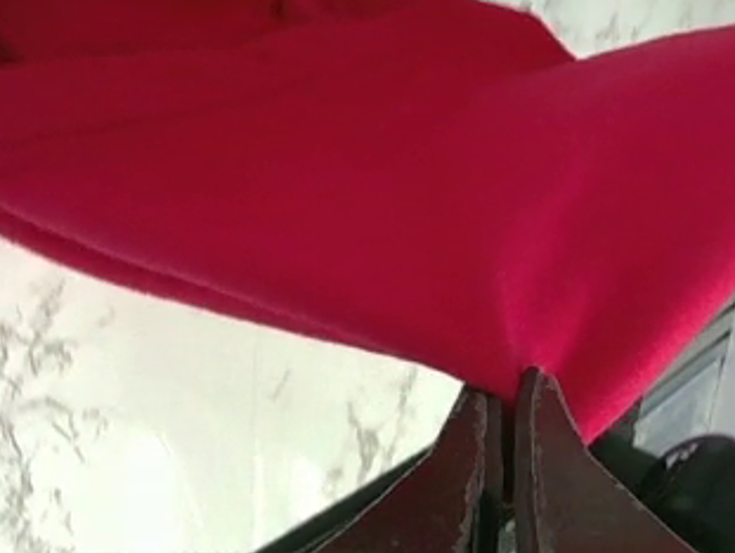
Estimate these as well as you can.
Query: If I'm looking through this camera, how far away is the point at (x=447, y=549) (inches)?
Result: 3.0
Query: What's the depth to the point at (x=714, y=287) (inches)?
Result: 7.5
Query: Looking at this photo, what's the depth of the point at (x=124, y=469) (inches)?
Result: 13.7
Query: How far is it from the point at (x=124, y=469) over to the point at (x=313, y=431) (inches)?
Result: 3.9
